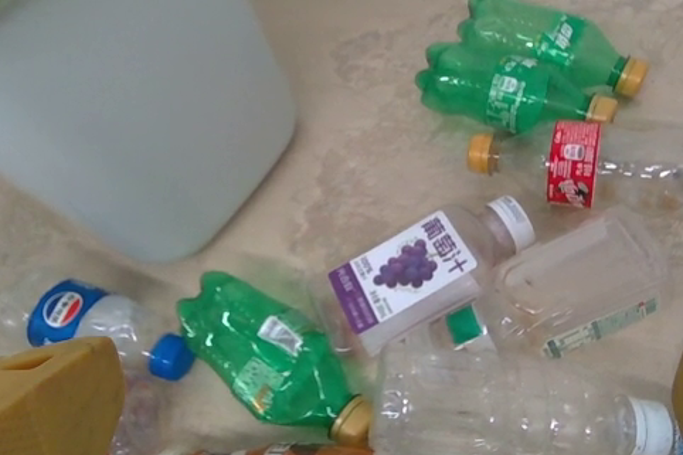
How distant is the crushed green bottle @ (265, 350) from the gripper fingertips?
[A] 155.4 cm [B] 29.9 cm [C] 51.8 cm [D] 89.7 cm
B
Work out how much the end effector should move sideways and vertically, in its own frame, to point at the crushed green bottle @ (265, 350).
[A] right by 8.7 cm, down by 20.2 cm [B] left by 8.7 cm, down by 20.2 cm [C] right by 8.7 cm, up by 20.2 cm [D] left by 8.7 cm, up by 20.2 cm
B
